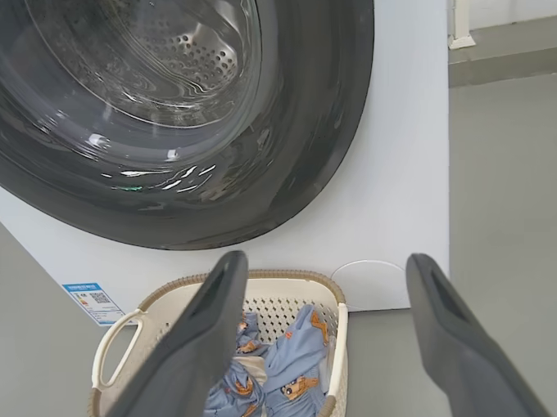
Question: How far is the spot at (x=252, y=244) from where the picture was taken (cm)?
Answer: 51.5 cm

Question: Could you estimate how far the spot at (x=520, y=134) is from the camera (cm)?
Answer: 81.5 cm

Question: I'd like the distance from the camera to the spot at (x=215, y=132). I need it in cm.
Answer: 43.5 cm

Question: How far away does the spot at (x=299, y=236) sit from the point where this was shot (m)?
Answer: 0.494 m

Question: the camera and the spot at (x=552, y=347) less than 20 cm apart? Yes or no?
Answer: no

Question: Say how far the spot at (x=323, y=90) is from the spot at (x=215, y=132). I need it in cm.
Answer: 15.2 cm

